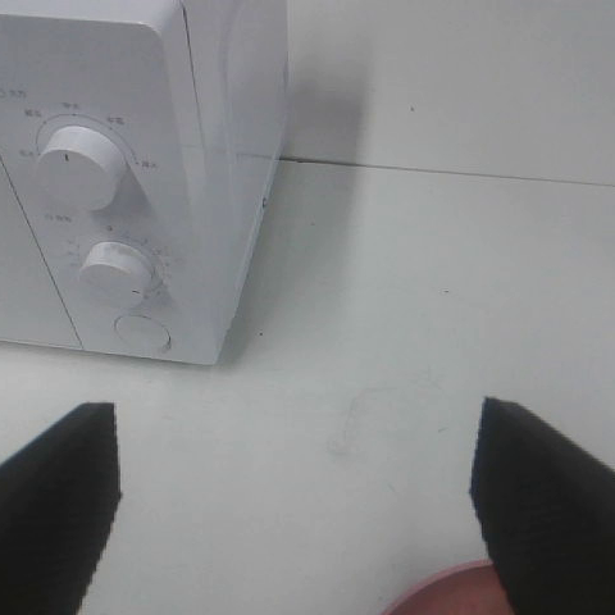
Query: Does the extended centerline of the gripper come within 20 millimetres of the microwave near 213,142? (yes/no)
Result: no
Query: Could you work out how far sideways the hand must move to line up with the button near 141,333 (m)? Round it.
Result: 0.09 metres left
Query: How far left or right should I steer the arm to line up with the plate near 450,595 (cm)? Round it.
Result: 8 centimetres right
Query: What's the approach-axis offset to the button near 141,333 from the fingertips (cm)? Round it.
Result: 27 centimetres
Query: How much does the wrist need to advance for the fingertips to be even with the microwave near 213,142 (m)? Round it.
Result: 0.25 metres
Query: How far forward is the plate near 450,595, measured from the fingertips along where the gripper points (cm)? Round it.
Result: 15 centimetres
